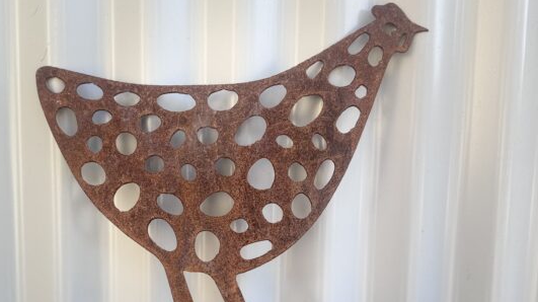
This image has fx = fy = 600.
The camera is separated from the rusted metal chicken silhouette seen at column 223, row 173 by 59 centimetres.
